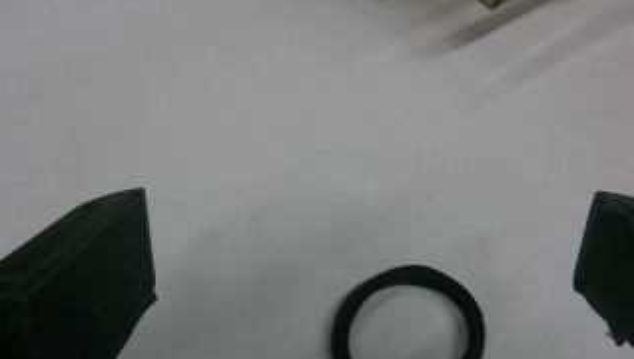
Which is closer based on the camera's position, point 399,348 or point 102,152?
point 399,348

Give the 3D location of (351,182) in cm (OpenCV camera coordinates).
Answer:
(1.5, 0.1, 18.3)

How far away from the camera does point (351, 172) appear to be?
0.186 metres

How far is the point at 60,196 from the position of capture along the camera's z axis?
0.582 feet

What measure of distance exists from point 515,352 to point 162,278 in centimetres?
12.6

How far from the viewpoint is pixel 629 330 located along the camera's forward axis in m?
0.075

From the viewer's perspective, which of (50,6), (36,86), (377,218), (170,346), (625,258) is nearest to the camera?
(625,258)

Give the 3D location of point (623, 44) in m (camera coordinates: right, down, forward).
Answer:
(0.173, -0.076, 0.241)

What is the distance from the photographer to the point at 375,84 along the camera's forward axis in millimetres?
218

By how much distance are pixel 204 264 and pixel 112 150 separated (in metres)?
0.072

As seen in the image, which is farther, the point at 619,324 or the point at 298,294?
the point at 298,294

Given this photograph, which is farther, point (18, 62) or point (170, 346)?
point (18, 62)

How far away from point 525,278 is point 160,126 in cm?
16.6

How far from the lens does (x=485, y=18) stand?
0.253 metres

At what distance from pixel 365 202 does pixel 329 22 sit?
12.1 cm

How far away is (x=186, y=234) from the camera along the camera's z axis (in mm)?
168

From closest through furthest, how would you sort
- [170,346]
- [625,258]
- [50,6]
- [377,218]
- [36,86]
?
[625,258]
[170,346]
[377,218]
[36,86]
[50,6]

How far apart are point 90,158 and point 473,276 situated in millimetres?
165

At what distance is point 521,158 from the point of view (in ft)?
0.630

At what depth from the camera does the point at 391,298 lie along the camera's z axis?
0.154 meters

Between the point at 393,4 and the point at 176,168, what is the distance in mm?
162

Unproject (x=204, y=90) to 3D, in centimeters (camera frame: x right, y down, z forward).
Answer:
(-5.5, -4.3, 21.4)

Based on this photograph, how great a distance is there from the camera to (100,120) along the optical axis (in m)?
0.201
